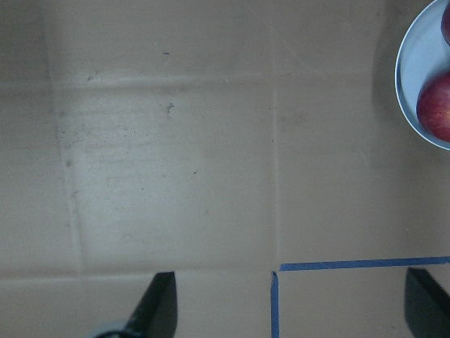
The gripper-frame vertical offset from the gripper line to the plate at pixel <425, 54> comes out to 13 centimetres up.
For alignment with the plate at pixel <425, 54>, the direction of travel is right.
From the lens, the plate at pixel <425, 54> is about 42 centimetres away.
